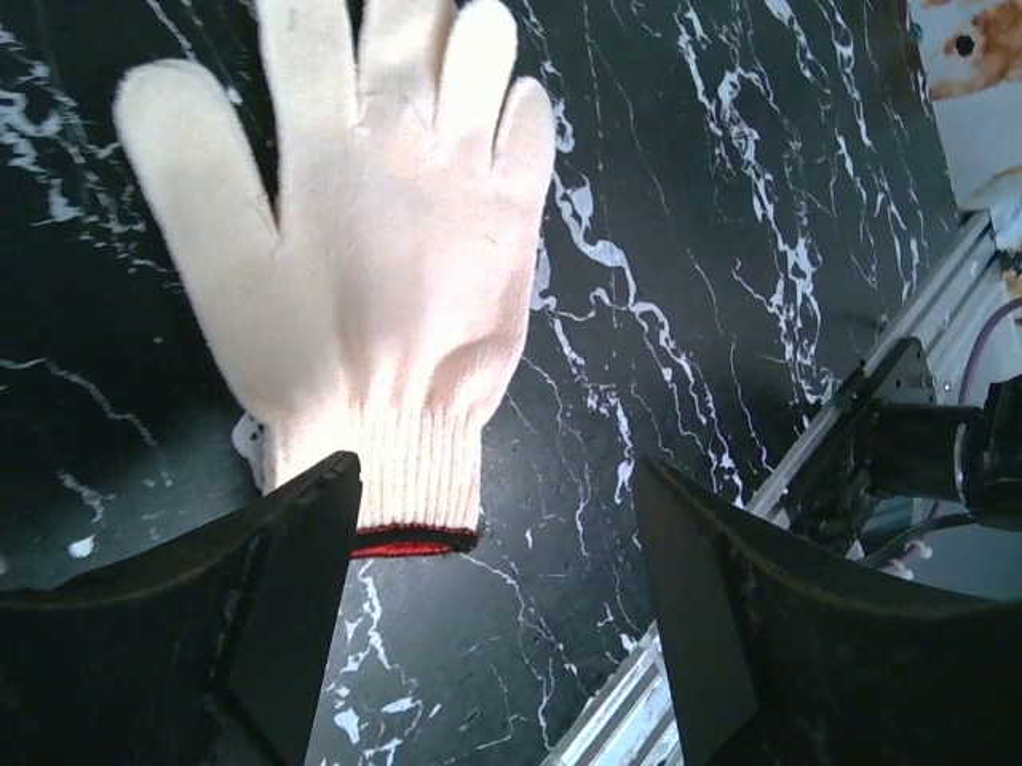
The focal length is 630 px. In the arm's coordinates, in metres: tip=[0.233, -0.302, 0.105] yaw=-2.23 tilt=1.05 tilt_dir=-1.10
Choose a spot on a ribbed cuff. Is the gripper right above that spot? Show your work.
Ribbed cuff: at (420, 461)
Going straight down, the gripper lands at: (364, 449)
Error right in the picture ≈ 0.019 m
Error up in the picture ≈ -0.005 m
Picture right, in the arm's axes = (cos(yaw), sin(yaw)) = (cos(-2.23), sin(-2.23)) = (-0.612, -0.790)
Picture up, in the arm's axes = (-sin(yaw), cos(yaw)) = (0.790, -0.612)
Move = error right × picture right + error up × picture up = 0.019 × (-0.612, -0.790) + (-0.005) × (0.790, -0.612) = (-0.016, -0.012) m
Goal = tip + move = (0.233, -0.302) + (-0.016, -0.012) = (0.217, -0.314) m
Distance to move = √((-0.016)² + (-0.012)²) = 0.02000 m
Lined up (within 0.02 m)? 0.02000 ≥ 0.02, so no
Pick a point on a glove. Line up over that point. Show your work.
Glove: at (363, 311)
Going straight down, the gripper lands at: (364, 449)
Error right in the picture ≈ -0.003 m
Error up in the picture ≈ 0.046 m
Picture right, in the arm's axes = (cos(yaw), sin(yaw)) = (cos(-2.23), sin(-2.23)) = (-0.612, -0.790)
Picture up, in the arm's axes = (-sin(yaw), cos(yaw)) = (0.790, -0.612)
Move = error right × picture right + error up × picture up = -0.003 × (-0.612, -0.790) + 0.046 × (0.790, -0.612) = (0.038, -0.026) m
Goal = tip + move = (0.233, -0.302) + (0.038, -0.026) = (0.271, -0.328) m
Distance to move = √(0.038² + (-0.026)²) = 0.046 m
Lined up already (within 0.02 m)? 0.046 ≥ 0.02, so no
